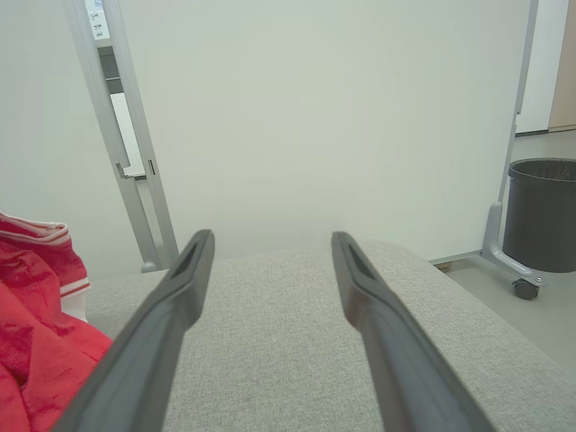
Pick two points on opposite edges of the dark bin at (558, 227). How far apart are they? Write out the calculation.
Actual size ≈ 36.3 cm
Opposite edges: (552, 271), (568, 158)
Apparent size = √((568 − 552)² + (271 − 158)²) = 114 px
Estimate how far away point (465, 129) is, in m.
0.795
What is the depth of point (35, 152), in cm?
65.2
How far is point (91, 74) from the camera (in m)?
0.618
